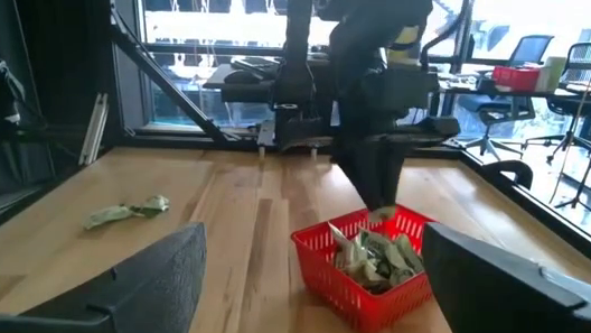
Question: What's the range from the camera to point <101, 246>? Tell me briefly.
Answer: The estimated depth of point <101, 246> from the camera is 16.1 in.

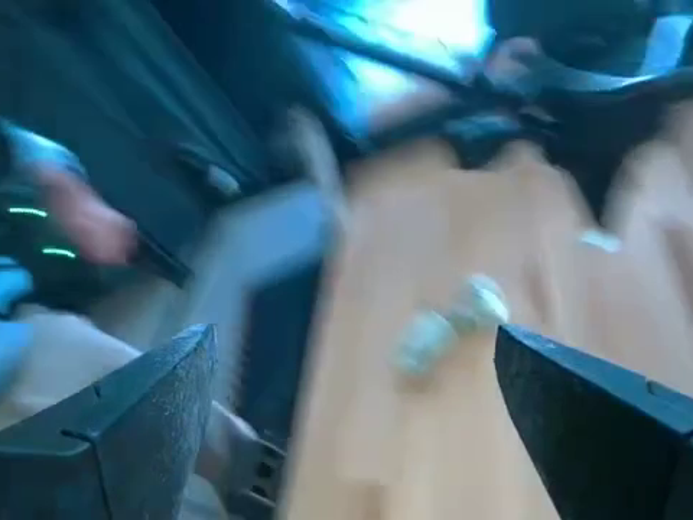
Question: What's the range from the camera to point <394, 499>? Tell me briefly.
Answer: The estimated depth of point <394, 499> from the camera is 13.4 in.

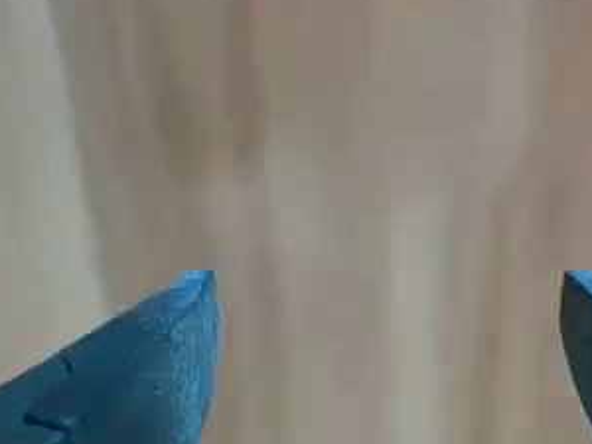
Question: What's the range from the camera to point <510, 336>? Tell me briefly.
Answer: The estimated depth of point <510, 336> from the camera is 8.1 in.

